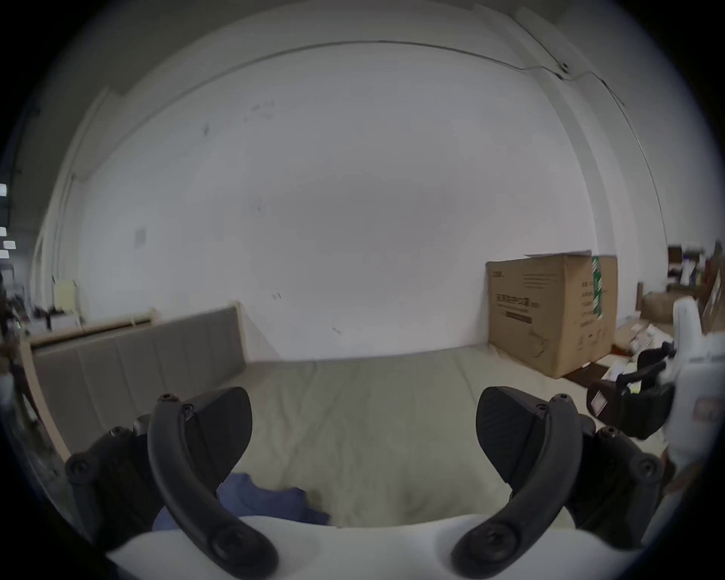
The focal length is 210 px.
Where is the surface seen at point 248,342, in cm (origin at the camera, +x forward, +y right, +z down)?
(118.6, -70.5, 31.7)

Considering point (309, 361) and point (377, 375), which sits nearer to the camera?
point (377, 375)

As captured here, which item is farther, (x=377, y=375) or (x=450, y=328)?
(x=450, y=328)

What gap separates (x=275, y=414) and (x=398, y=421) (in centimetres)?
41.6

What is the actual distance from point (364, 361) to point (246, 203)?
1.18 metres

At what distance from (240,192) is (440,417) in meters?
1.56

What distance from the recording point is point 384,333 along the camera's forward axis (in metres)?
1.19

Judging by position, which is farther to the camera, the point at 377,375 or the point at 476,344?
the point at 476,344

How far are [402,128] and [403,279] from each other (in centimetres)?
97.6

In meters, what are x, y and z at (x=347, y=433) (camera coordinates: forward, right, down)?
(0.536, -0.045, 0.414)

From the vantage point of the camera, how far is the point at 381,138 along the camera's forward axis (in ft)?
3.65

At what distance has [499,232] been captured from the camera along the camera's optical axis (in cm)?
113.4

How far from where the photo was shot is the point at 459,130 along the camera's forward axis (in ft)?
3.56

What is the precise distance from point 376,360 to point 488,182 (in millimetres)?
1284

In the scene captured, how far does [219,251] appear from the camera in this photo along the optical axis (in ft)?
3.81

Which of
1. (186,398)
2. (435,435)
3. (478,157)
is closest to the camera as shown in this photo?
(435,435)

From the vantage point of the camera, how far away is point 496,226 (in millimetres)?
1131

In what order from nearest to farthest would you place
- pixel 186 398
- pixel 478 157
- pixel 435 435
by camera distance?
pixel 435 435, pixel 186 398, pixel 478 157

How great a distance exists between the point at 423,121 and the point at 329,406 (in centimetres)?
167.0

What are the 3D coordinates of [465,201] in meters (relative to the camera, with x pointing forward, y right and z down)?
(1.127, 0.616, -0.536)

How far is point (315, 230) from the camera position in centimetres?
115.6

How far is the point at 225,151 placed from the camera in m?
1.13

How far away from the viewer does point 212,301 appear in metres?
1.17
